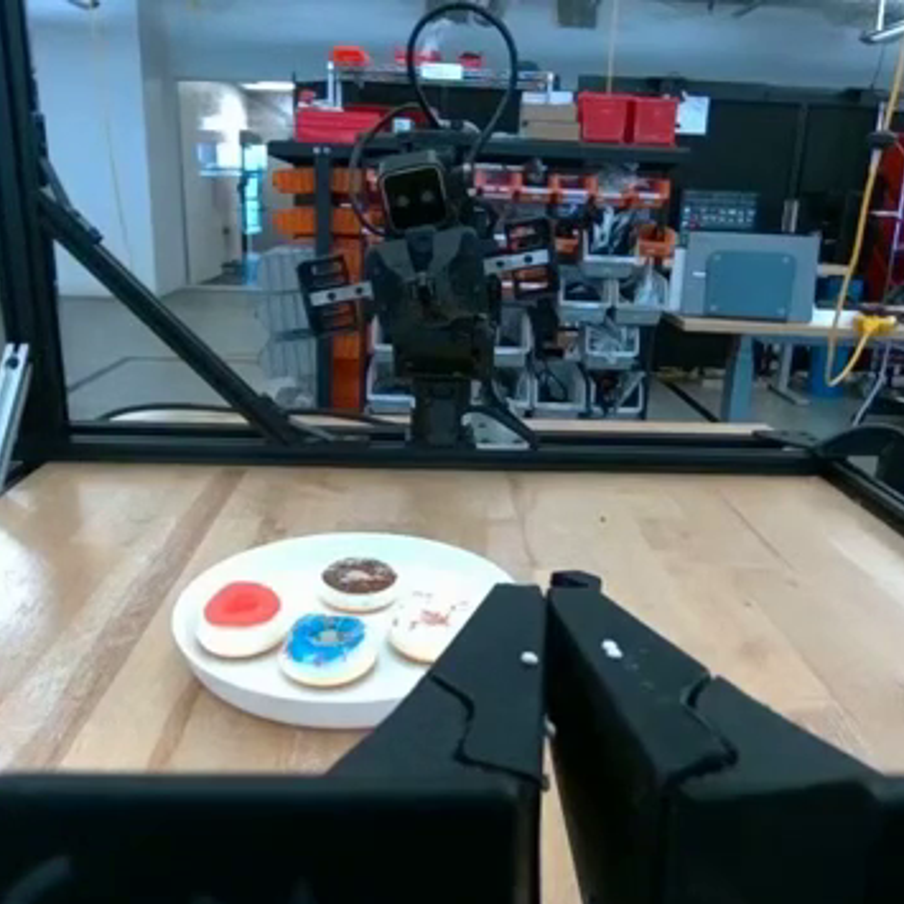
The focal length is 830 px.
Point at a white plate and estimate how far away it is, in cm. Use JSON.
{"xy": [283, 564], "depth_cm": 51.7}
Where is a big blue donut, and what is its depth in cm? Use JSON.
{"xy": [329, 635], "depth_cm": 43.5}
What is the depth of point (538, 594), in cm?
9.7
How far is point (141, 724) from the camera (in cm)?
39.2
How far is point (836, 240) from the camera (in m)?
3.654
